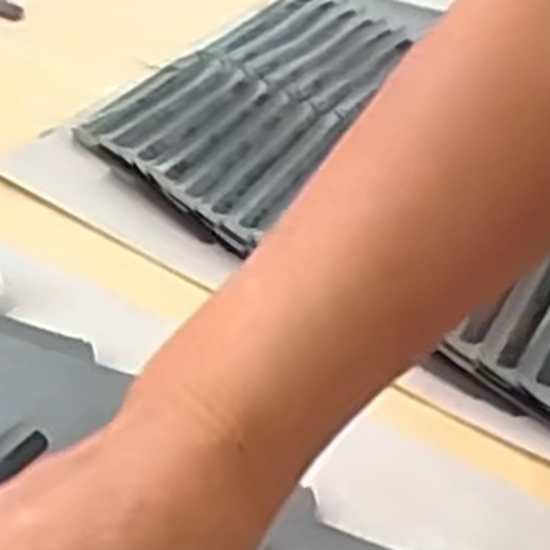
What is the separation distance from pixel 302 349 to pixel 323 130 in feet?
1.196

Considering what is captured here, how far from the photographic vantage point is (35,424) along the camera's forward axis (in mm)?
464

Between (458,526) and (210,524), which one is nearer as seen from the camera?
(210,524)

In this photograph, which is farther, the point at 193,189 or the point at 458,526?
the point at 193,189

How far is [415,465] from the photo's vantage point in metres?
0.457

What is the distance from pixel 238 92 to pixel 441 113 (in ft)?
1.194

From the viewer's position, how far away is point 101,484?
26.0cm

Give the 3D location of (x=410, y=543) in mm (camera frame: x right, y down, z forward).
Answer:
(50, 99, 435)

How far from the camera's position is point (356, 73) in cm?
68.3

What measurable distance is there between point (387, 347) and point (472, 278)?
33 millimetres

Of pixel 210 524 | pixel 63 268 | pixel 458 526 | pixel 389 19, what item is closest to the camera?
pixel 210 524

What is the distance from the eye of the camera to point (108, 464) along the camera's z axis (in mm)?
265

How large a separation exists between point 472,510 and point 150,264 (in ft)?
0.623

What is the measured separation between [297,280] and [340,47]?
17.55 inches

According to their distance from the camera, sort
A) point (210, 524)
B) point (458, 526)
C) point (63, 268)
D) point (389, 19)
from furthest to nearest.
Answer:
point (389, 19), point (63, 268), point (458, 526), point (210, 524)

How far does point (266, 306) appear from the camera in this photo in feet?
0.943

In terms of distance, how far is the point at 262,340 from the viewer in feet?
0.925

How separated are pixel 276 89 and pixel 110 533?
1.453ft

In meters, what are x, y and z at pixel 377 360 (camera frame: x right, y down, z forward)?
(0.026, 0.022, 0.297)

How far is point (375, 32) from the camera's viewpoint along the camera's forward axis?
28.65 inches

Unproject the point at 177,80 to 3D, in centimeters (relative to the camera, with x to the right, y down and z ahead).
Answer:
(-5.7, -11.4, 66.4)

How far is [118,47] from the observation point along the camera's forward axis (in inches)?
28.35
